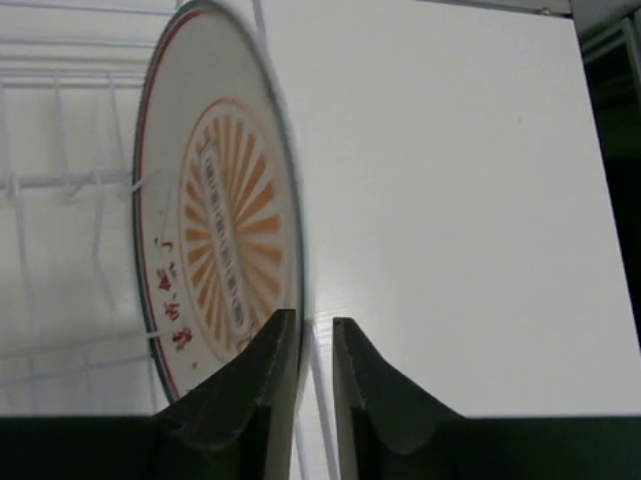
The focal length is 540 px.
Prompt: quick check: point [284, 298] or point [475, 33] closer to cam? Use a full sentence.
Response: Between point [284, 298] and point [475, 33], the one that comes first in depth is point [284, 298].

Prompt: What depth would a depth sensor at the camera report for point [370, 188]? Use a full sentence.
Response: The depth of point [370, 188] is 41 cm.

Prompt: Along the viewing direction, how far away is point [463, 166]? Use a full sentence.
Response: Judging by eye, point [463, 166] is 45 cm from the camera.

Prompt: point [151, 97] further from lens than point [463, 224]
Response: no

Prompt: Give the depth of point [284, 198] relative to the camera. Use a full sentence.
Response: In camera coordinates, point [284, 198] has a depth of 17 cm.

Prompt: Estimate, in the real 3D scene, the distance from point [463, 166] to point [151, 97]. Use a full sentence.
Response: The estimated distance from point [151, 97] to point [463, 166] is 28 cm.

